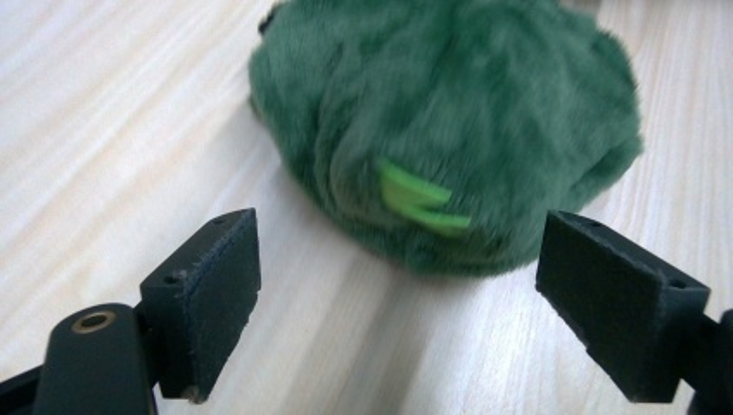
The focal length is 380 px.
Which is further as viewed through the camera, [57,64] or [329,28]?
[57,64]

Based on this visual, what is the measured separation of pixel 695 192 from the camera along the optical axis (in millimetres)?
185

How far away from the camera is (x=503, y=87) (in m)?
0.110

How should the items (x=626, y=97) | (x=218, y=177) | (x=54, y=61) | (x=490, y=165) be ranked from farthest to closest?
(x=54, y=61) → (x=218, y=177) → (x=626, y=97) → (x=490, y=165)

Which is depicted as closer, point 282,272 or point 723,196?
point 282,272

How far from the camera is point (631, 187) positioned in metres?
0.183

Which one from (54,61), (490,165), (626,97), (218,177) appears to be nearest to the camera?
(490,165)

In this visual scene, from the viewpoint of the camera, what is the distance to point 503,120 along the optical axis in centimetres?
10.6

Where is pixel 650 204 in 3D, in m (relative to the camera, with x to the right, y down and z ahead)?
(0.137, -0.001, 0.180)

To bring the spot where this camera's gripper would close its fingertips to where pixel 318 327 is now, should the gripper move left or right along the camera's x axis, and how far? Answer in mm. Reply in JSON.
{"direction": "left", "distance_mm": 28}

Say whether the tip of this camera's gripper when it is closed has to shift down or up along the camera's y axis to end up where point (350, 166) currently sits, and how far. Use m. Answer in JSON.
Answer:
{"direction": "up", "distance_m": 0.019}

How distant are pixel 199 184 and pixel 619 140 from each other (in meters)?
0.167

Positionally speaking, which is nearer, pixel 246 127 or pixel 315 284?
pixel 315 284

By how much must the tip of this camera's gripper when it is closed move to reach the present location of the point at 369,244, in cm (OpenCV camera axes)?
(-0.9, 0.7, 3.8)

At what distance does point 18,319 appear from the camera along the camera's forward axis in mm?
137

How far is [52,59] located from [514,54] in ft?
0.718

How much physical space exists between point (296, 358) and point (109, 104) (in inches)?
5.90

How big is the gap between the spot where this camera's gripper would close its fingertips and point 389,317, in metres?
0.050

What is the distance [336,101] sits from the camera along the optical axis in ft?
0.374

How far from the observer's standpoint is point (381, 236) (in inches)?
5.38

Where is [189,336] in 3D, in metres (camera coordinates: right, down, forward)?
(-0.031, 0.023, 0.066)

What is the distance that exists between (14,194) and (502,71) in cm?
19.7

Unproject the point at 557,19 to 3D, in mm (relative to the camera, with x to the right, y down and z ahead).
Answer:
(70, -69, 137)

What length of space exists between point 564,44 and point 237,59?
15.4 centimetres

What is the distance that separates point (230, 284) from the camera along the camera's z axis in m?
0.081

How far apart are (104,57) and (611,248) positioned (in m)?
0.234

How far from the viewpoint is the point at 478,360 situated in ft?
0.472
